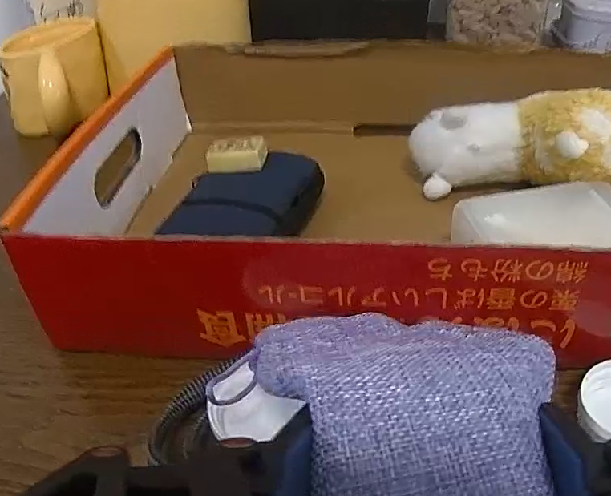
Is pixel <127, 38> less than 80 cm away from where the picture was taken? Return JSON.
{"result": true}
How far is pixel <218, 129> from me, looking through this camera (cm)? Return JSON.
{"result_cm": 44.3}
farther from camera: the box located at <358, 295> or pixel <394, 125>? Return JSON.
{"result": "pixel <394, 125>"}
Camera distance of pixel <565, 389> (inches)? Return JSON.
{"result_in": 9.1}
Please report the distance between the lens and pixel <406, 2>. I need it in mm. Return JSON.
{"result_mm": 555}
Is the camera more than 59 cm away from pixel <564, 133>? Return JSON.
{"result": false}
